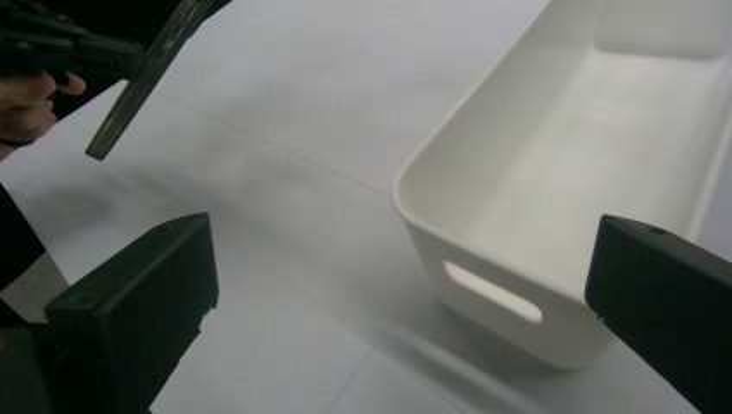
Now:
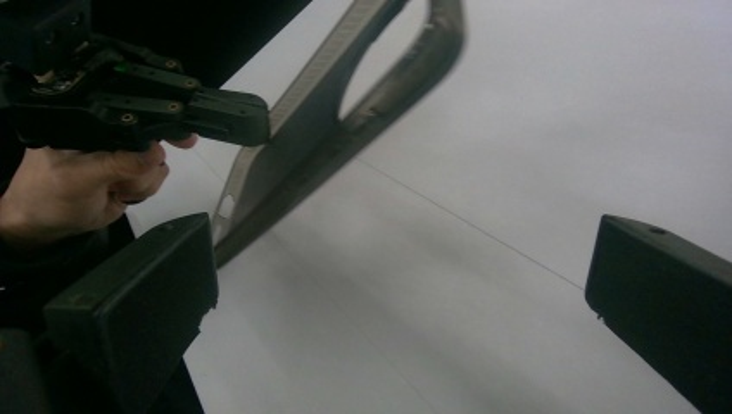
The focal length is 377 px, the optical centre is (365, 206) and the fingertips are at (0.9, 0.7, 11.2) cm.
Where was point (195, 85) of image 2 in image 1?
[84, 32]
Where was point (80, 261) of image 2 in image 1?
out of view
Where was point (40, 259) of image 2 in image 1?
out of view
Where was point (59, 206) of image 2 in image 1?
out of view
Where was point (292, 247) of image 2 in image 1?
[174, 192]
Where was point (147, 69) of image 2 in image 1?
[40, 18]
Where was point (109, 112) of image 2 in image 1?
[6, 39]
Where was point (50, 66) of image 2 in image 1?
out of view
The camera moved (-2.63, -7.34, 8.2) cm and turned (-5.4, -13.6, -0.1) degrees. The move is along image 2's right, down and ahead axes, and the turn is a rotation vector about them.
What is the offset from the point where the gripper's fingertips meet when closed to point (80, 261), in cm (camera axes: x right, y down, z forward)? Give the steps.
Same point in image 1: out of view, so can't triangulate
Depth ~ 26.7 cm
Right of the camera ~ -20.4 cm
Down from the camera ~ 3.9 cm
From the fingertips = (right, down, depth) - fingertips = (-20.4, 3.9, 26.7) - (0.9, 0.7, 11.2) = (-21.3, 3.2, 15.5) cm
Between the fingers? no
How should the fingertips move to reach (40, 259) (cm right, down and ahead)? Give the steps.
Same point in image 1: out of view, so can't triangulate
Depth ~ 25.0 cm
Right of the camera ~ -21.8 cm
Down from the camera ~ 3.6 cm
From the fingertips = (right, down, depth) - fingertips = (-21.8, 3.6, 25.0) - (0.9, 0.7, 11.2) = (-22.7, 2.9, 13.8) cm
Between the fingers? no
